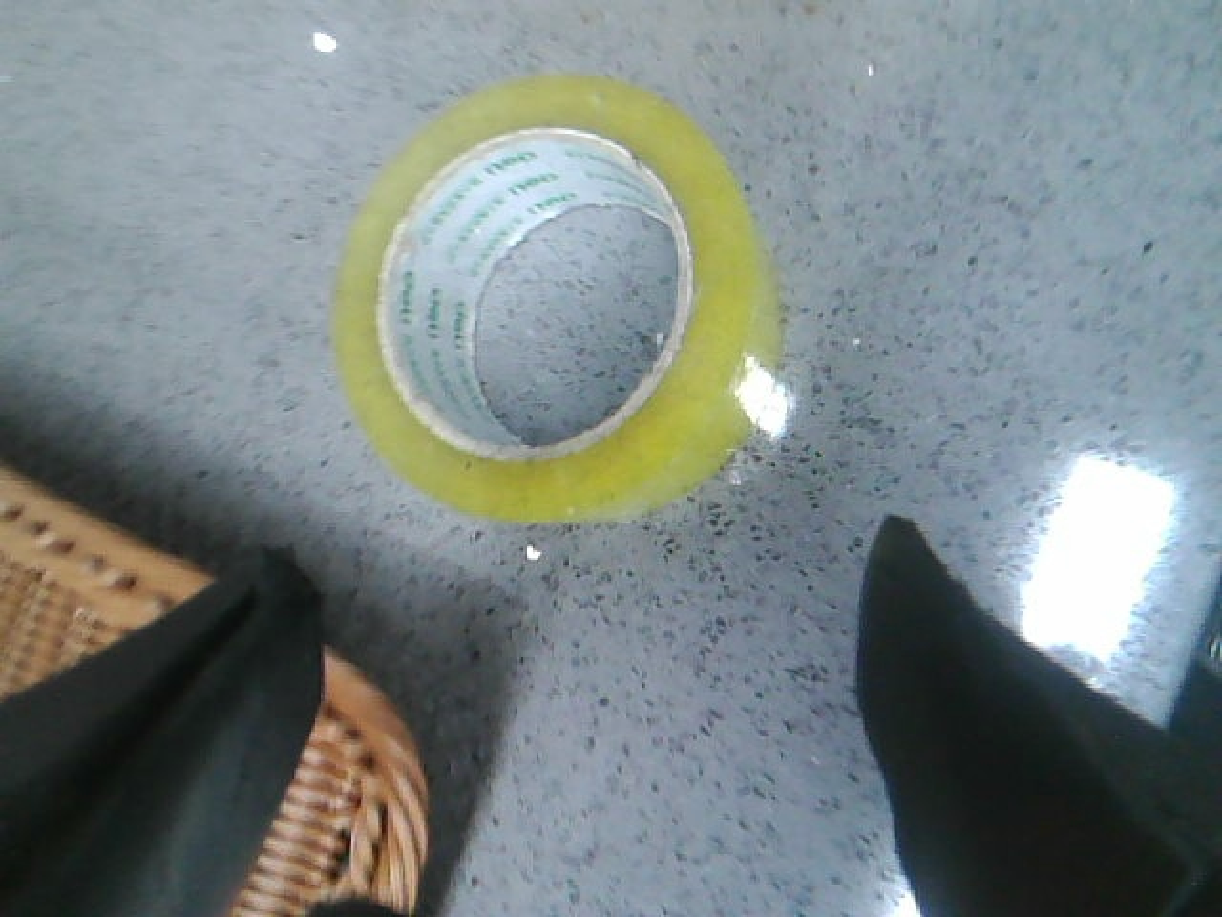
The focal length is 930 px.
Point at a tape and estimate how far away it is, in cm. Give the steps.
Position in the image: (527, 151)
Opposite edges: (556, 77), (556, 520)
Size in the image = 520 − 77 = 443 px
Real size ≈ 10.9 cm
Distance from the camera = focal length × real size ÷ size in the image = 930 × 10.9 ÷ 443 = 22.9 cm
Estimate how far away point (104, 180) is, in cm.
33.7
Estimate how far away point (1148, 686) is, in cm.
21.6
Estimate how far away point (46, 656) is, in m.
0.299
